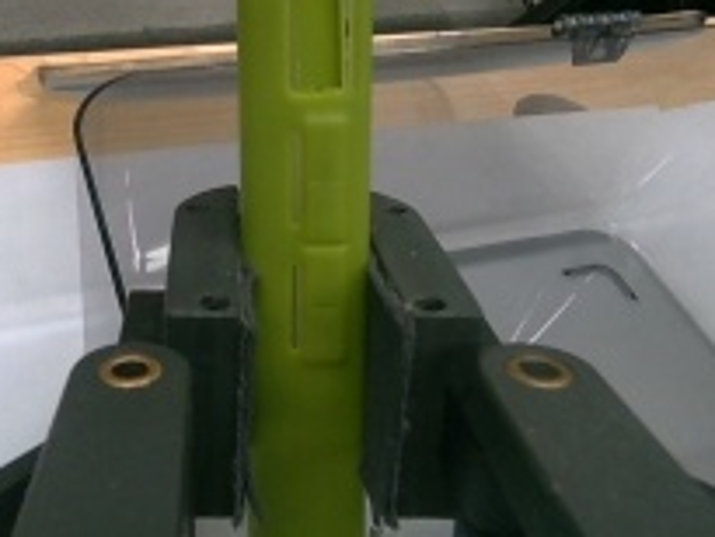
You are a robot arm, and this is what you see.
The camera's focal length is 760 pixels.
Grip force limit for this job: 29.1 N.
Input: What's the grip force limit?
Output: 29.1 N
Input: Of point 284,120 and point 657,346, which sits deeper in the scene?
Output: Point 657,346
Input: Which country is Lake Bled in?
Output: Lake Bled is in Slovenia.
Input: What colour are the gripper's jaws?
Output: Dark grey
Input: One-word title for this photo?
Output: Gripping
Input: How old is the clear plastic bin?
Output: The photo can't show how old the bin is.
